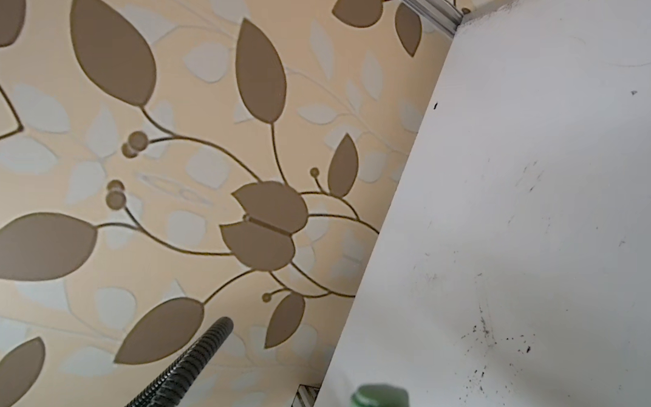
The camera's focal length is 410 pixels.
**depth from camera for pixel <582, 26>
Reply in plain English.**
46.0 cm, roughly.

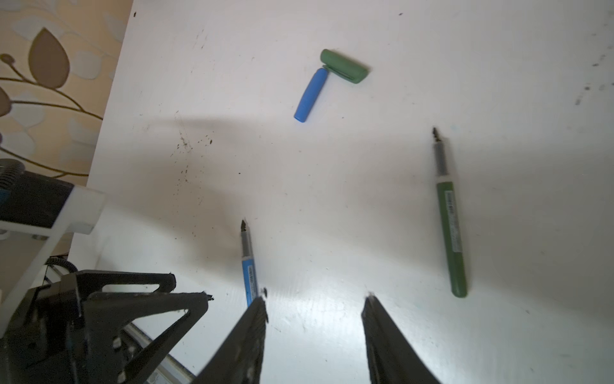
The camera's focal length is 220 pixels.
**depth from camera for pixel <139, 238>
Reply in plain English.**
35.8 cm, roughly.

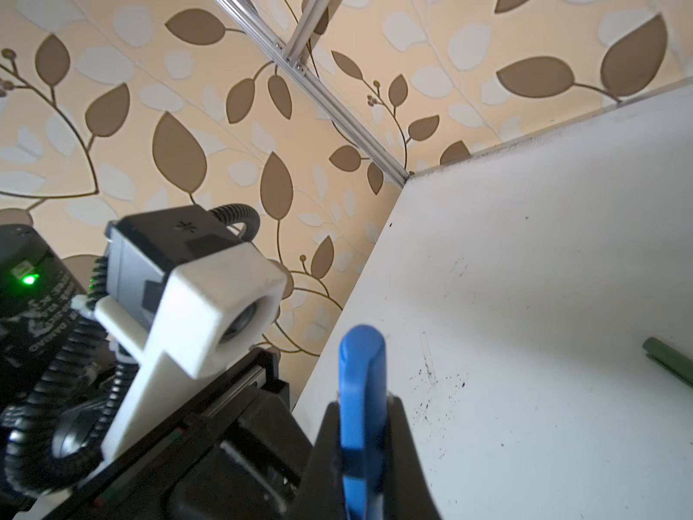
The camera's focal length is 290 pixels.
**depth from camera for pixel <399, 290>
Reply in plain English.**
58.9 cm, roughly.

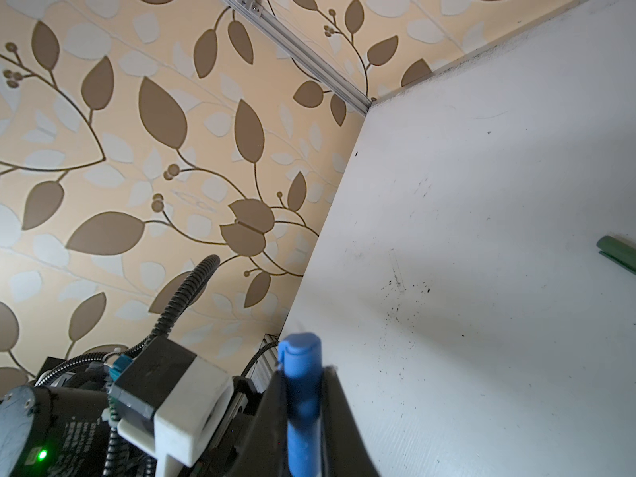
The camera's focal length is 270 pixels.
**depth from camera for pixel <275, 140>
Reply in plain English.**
74.8 cm, roughly.

